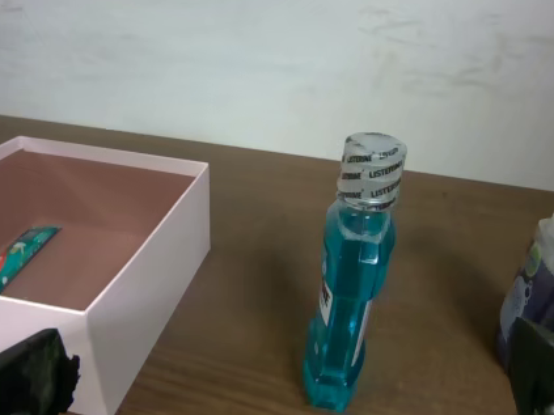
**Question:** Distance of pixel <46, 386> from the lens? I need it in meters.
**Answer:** 0.088

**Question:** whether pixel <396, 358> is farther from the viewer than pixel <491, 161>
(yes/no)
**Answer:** no

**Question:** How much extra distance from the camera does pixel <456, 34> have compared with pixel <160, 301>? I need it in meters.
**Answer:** 0.204

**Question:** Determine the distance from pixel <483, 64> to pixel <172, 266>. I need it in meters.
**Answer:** 0.454

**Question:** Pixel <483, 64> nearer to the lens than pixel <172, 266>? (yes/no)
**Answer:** no

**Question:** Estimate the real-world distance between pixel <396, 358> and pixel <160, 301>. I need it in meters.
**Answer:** 0.181

